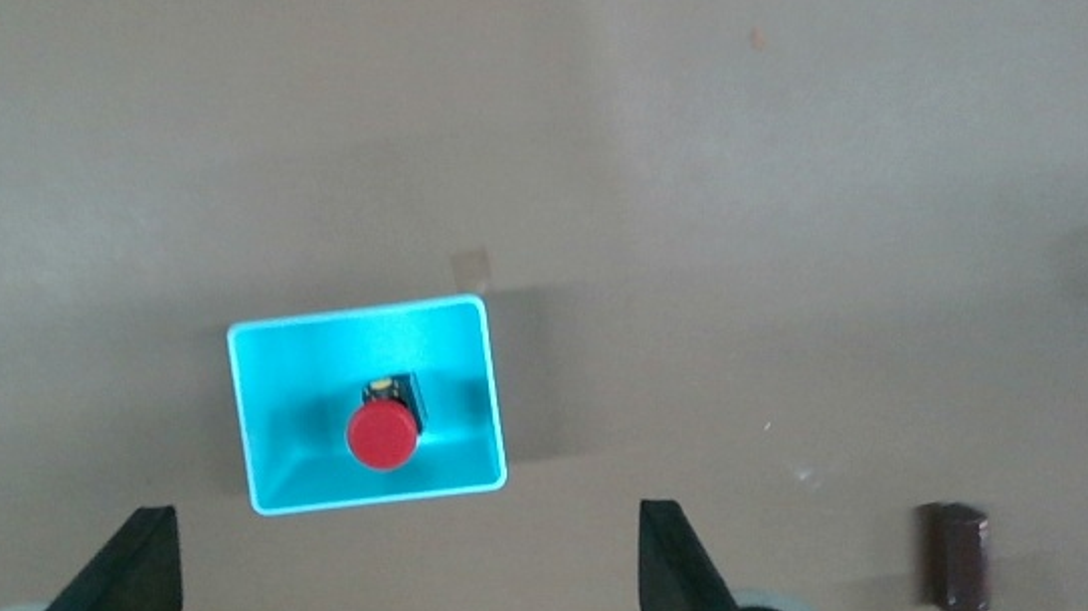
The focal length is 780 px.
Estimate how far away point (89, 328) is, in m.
0.505
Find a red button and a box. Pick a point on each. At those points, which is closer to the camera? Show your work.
Red button: pixel (383, 435), depth: about 42.3 cm
Box: pixel (282, 419), depth: about 48.8 cm
Compare the depths: 42.3 < 48.8
Closer: red button
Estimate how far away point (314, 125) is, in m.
0.495
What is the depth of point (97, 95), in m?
0.499
